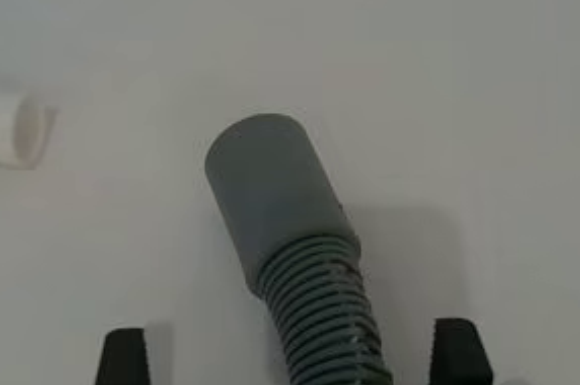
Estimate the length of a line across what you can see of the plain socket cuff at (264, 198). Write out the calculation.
Actual size: about 2.4 cm
Edges: (224, 216), (325, 172)
Apparent size = sqrt((325 - 224)^2 + (216 - 172)^2) = 110 px
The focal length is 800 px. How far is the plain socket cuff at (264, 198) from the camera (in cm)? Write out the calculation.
Depth = focal length * actual size / apparent size = 800 * 2.4 / 110 = 17.5 cm
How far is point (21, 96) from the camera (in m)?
0.20
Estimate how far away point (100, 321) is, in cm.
18.6
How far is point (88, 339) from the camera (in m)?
0.18
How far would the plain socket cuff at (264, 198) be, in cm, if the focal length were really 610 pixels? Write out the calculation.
Depth = focal length * actual size / apparent size = 610 * 2.4 / 110 = 13.3 cm
